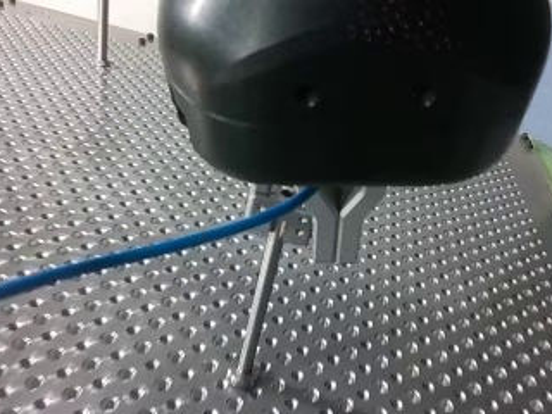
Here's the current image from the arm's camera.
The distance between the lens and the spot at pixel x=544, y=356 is 35.8 cm.
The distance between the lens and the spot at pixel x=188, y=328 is 32.1 cm.
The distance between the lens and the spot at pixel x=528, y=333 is 37.9 cm.
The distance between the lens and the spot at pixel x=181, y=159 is 49.8 cm.
